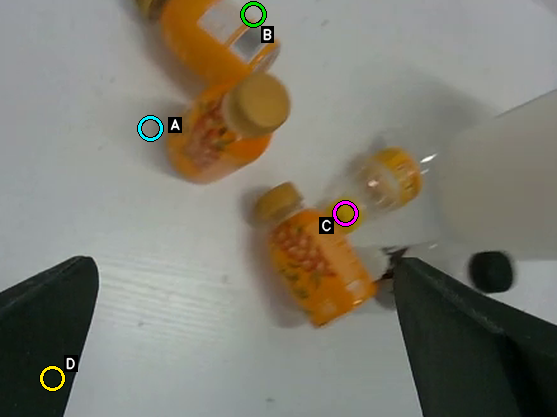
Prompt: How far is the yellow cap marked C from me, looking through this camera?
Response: 44.7 cm

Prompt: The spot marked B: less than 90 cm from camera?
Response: yep

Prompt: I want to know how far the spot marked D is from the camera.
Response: 11.9 cm

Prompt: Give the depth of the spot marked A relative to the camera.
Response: 40.1 cm

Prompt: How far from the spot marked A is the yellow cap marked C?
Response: 18.4 cm

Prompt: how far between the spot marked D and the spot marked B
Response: 42.1 cm

